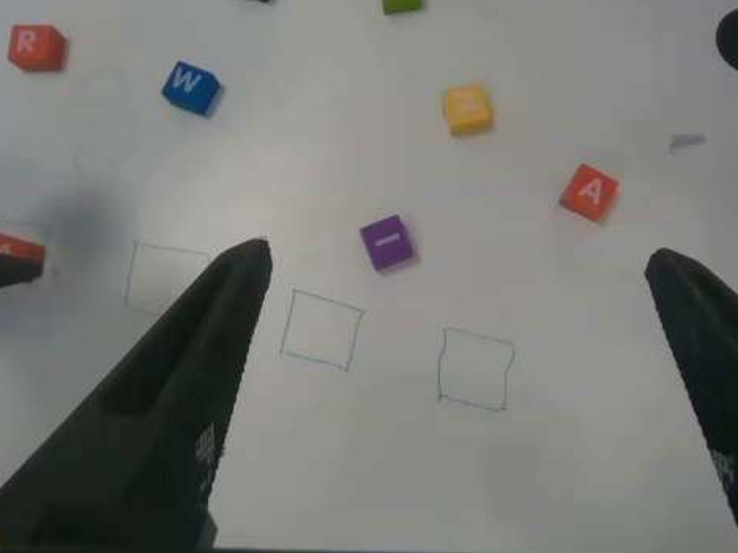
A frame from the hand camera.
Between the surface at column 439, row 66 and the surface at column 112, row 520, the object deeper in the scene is the surface at column 439, row 66.
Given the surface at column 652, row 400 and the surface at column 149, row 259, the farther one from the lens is the surface at column 149, row 259.
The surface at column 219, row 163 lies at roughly 39.7 cm from the camera.
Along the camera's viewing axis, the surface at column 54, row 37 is 41.7 cm out.
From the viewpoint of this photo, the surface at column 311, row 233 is 38.0 cm away.
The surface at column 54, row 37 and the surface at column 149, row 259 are 19.1 cm apart.
